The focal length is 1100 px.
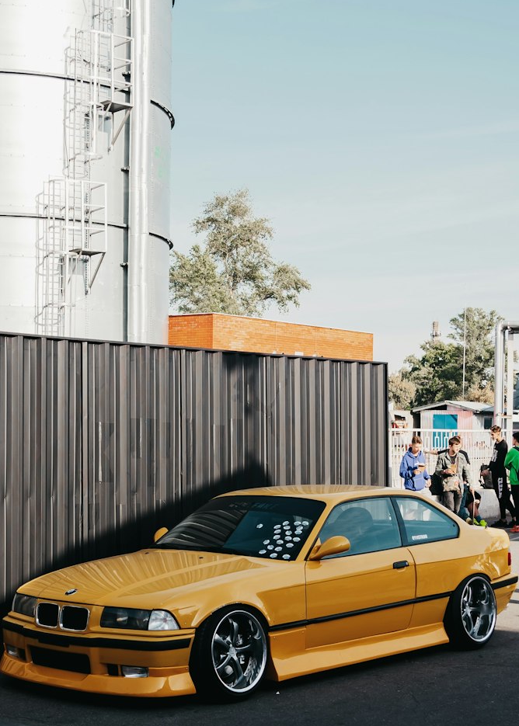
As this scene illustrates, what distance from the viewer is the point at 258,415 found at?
11736 millimetres

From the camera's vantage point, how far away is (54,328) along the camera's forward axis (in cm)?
2213

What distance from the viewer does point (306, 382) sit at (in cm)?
1240

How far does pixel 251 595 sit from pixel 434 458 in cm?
1449

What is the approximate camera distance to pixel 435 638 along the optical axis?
29.5ft

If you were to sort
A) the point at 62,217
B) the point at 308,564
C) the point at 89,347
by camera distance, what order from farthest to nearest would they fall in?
1. the point at 62,217
2. the point at 89,347
3. the point at 308,564

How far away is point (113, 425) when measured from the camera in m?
10.2

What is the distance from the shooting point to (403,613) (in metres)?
8.66

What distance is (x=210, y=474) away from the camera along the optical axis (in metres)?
11.1

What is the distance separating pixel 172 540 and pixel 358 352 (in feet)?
122

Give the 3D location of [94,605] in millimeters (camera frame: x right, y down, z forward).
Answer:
(-1113, 1635, 7360)

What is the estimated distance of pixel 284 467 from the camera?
12.1m

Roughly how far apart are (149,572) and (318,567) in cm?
125

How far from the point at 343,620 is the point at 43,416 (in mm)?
3247

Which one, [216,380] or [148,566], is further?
[216,380]

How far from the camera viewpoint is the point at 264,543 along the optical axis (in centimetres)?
836

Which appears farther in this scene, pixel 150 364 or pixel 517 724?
pixel 150 364

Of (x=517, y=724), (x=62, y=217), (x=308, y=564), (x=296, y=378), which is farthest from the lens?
(x=62, y=217)

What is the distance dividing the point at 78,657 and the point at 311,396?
18.5 ft

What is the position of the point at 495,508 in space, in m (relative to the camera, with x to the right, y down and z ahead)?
(4.91, 3.05, 23.02)

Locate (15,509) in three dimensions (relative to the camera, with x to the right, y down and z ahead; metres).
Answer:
(-2.08, 1.25, 9.31)

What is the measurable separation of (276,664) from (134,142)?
1762 cm

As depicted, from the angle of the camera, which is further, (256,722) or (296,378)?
(296,378)
